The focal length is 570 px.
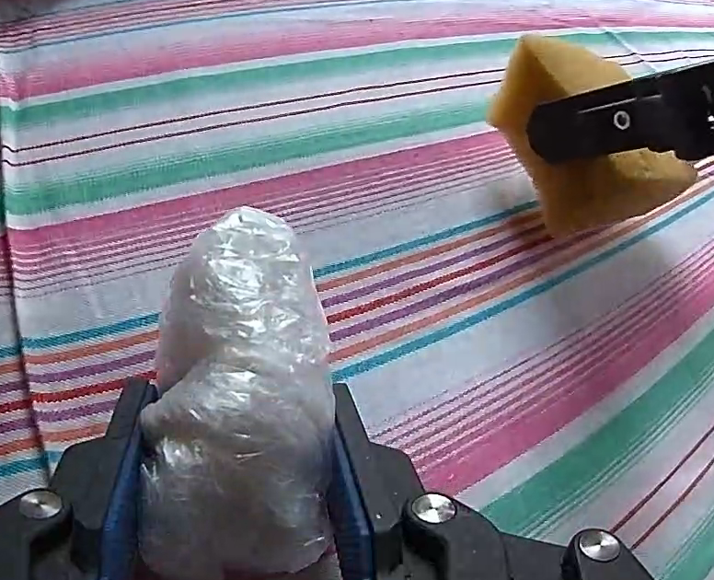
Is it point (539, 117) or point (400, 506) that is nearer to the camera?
point (400, 506)

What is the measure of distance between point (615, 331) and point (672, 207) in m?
0.087

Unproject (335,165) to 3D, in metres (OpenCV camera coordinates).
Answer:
(-0.006, -0.040, 0.182)

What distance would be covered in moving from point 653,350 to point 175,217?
0.154 metres

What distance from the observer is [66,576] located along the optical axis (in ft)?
0.196

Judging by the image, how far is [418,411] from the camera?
13.5cm

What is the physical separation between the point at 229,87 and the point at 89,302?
10.4cm

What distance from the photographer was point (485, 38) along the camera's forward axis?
10.53 inches

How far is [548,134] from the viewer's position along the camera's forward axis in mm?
159

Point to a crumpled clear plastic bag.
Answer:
(236,400)

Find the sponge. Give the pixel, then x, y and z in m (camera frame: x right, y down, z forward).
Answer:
(590, 193), at (0.073, -0.027, 0.161)

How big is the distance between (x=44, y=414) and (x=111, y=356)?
0.071 ft

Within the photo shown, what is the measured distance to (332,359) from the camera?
0.138 meters

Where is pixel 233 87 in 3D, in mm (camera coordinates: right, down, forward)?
(-44, -75, 196)

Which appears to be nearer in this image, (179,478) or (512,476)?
(179,478)

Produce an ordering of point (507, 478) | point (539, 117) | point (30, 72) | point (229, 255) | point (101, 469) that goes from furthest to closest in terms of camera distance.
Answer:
1. point (30, 72)
2. point (539, 117)
3. point (507, 478)
4. point (229, 255)
5. point (101, 469)

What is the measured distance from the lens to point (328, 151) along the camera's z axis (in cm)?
18.6

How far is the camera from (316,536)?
0.302ft

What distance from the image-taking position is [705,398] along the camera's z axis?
0.516 feet
